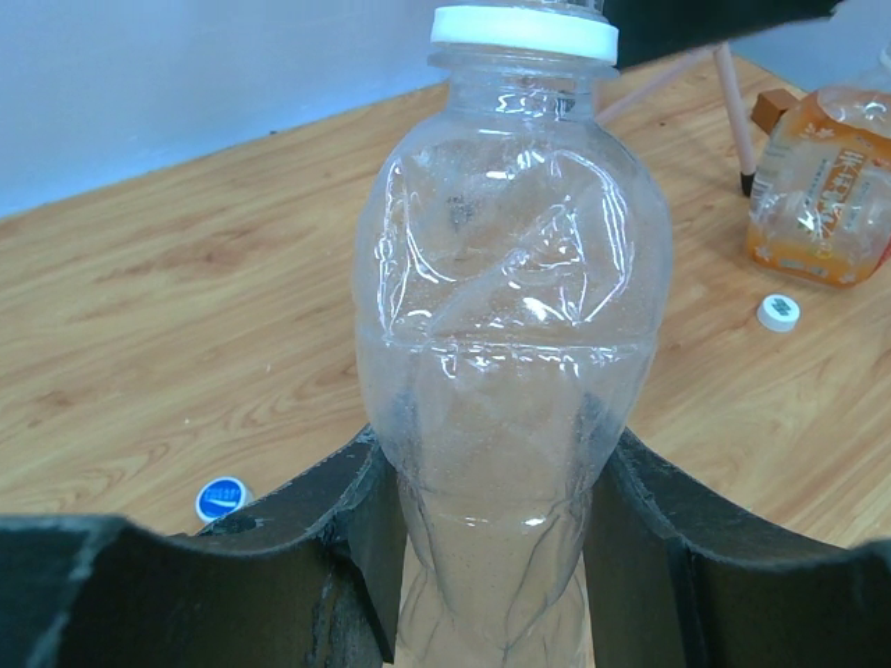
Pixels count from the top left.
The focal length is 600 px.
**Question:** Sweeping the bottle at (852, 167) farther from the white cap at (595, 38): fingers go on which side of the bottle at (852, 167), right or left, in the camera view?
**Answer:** Left.

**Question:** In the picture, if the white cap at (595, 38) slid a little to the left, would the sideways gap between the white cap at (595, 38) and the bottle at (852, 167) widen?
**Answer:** Yes.

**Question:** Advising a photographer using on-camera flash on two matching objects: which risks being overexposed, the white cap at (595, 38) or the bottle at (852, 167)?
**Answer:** The white cap.

